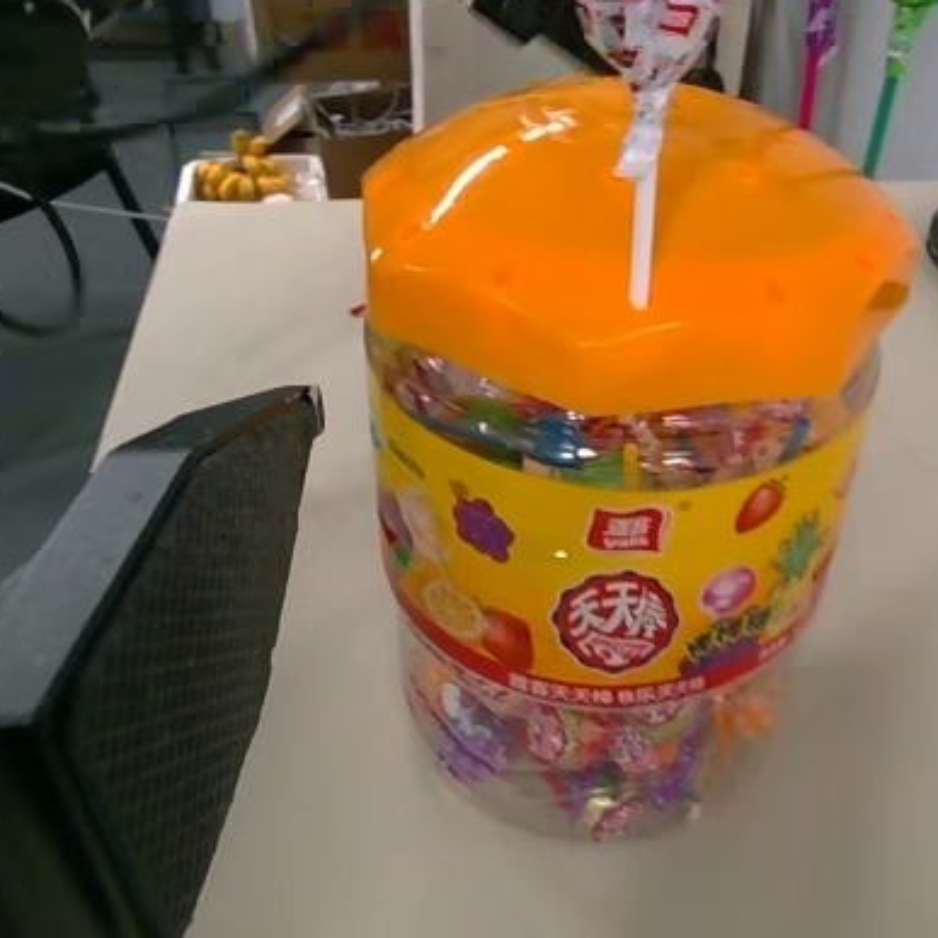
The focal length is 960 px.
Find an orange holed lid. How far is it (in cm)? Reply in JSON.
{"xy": [495, 212], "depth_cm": 21.7}
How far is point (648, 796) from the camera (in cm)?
29.3
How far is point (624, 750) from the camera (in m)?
0.276
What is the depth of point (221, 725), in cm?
7.5
